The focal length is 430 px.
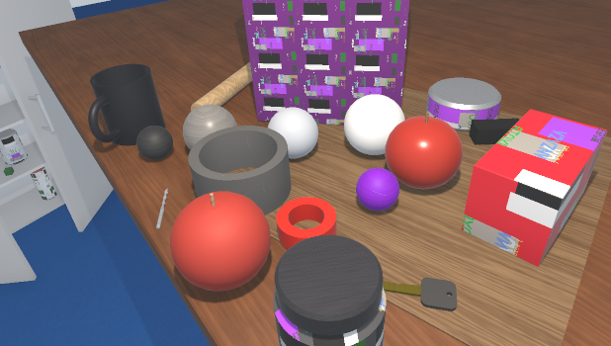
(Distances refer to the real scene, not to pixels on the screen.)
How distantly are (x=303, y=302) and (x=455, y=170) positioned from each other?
0.799ft

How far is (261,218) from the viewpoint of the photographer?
32.5 cm

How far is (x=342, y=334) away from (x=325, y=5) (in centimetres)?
35.2

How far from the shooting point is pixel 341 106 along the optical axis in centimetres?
51.9

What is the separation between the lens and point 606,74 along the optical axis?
615mm

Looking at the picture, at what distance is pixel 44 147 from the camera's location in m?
1.281

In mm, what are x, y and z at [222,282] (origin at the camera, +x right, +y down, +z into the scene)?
(-59, 77, 308)

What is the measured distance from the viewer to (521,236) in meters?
0.337

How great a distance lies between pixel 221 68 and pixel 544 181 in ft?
1.776

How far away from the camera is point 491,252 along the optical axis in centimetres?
35.5

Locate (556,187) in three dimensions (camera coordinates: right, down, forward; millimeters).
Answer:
(180, 10, 308)

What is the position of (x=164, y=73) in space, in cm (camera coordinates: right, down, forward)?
(-23.8, -16.8, 70.8)

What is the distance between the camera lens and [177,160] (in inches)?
19.40

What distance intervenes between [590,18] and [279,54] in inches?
27.38

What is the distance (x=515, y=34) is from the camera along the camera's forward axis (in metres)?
0.772

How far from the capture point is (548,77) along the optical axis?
617 mm

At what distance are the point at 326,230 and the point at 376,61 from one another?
22.0 centimetres
